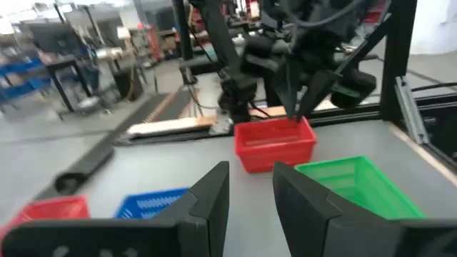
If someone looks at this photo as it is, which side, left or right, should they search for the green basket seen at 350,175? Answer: right
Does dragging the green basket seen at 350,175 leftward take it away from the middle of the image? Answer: no
